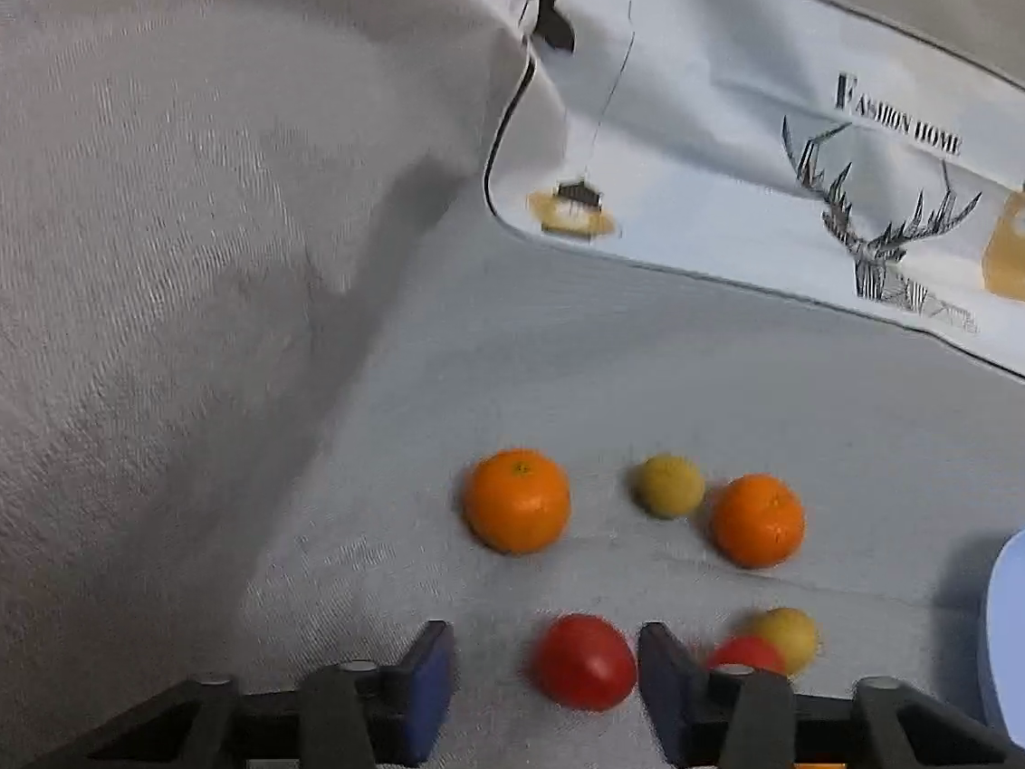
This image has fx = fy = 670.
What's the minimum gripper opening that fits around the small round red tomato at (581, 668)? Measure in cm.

Just about 3.3 centimetres.

